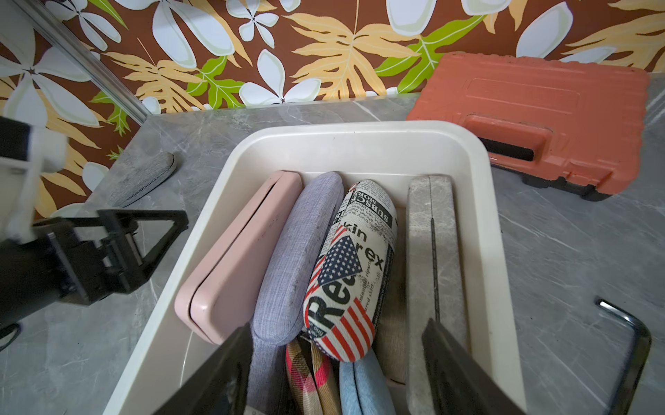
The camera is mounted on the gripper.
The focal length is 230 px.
What's the depth to the spot at pixel <120, 124>? A rough figure will do.

about 677 millimeters

The spot at pixel <148, 89>: more than 330 millimeters from the lens or not? Write 1 for yes and 0 for no.

1

Who's closer to the camera, the spot at pixel <353, 366> or the spot at pixel <188, 139>?

the spot at pixel <353, 366>

Of the spot at pixel <154, 14> and the spot at pixel <192, 297>, which is a longer way from the camera?

the spot at pixel <154, 14>

So how far away from us is the spot at pixel <72, 265> in this picture? A rough figure will do.

about 179 millimeters

